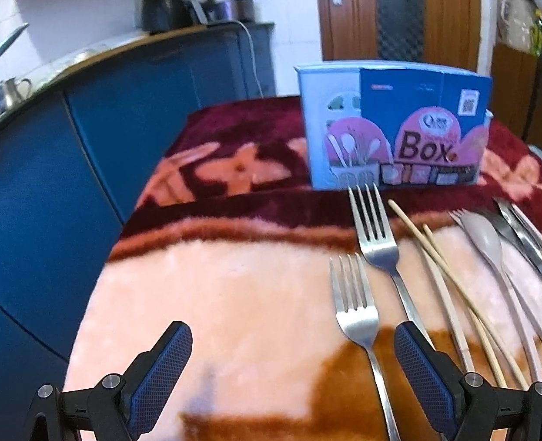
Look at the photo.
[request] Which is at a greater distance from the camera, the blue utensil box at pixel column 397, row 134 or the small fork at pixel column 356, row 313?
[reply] The blue utensil box.
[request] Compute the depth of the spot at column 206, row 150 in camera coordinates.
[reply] 33.5 cm.
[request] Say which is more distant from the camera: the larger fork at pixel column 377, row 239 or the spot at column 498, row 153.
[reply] The spot at column 498, row 153.
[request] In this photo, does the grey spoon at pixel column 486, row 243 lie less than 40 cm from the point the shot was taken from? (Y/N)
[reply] Y.
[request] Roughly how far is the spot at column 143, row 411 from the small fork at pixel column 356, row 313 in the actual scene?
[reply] 12.3 cm.
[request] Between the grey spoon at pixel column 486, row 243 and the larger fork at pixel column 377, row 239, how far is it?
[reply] 8.8 cm.
